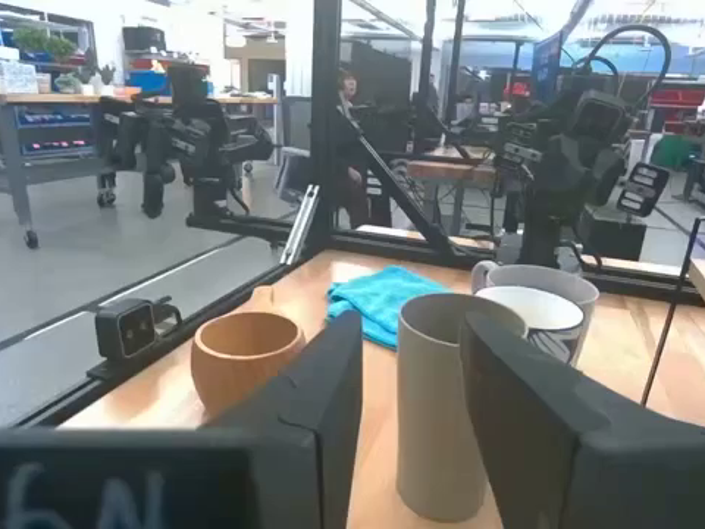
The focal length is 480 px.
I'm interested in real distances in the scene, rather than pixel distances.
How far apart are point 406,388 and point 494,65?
4.125 meters

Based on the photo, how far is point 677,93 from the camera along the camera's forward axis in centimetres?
421.8

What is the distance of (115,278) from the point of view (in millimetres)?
2548

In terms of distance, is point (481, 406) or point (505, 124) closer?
point (481, 406)

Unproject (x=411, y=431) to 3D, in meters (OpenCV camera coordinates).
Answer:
(0.036, 0.100, 0.287)

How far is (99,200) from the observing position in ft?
12.896

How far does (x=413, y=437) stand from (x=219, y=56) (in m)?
4.842

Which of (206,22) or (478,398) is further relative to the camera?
(206,22)

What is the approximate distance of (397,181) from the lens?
0.772 metres

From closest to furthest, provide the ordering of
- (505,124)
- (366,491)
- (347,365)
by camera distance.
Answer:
(347,365) < (366,491) < (505,124)

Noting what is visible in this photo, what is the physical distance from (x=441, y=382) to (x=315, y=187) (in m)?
0.571

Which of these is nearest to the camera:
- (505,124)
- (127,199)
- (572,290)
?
(572,290)

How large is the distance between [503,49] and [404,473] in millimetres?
4169

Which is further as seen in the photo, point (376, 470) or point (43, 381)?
point (43, 381)

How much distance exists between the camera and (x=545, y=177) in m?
0.535

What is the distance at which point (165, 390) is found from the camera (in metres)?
0.417

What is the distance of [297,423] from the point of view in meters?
0.060

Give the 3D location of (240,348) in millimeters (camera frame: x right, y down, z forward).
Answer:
(-101, 76, 434)

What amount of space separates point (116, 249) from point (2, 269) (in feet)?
1.946

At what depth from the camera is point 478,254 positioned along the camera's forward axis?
766 mm

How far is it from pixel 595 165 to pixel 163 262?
2.678 m

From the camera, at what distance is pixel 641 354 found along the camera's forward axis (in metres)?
0.499

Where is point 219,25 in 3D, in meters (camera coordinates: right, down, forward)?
(-1.218, -2.188, 4.386)
